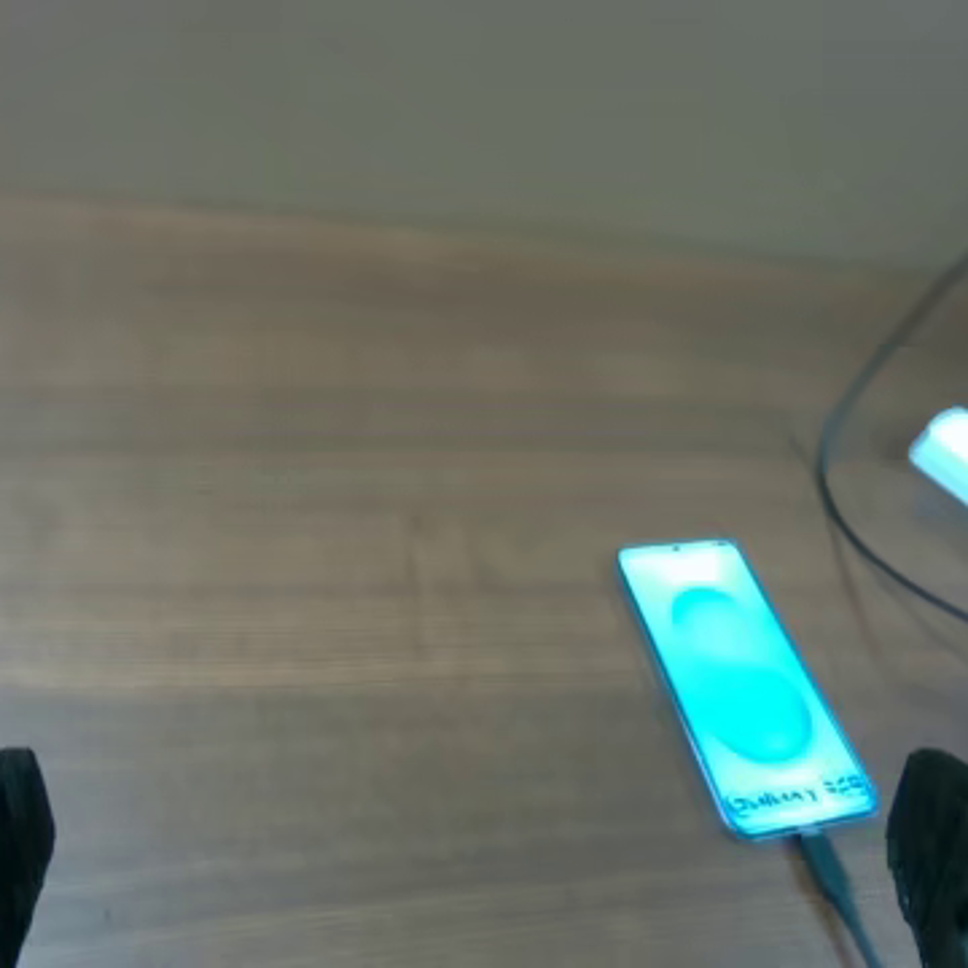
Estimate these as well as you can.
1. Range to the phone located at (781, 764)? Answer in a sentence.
The depth of the phone located at (781, 764) is 36.6 cm.
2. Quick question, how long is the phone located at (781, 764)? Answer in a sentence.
The span of the phone located at (781, 764) along its longest direction is 14.7 cm.
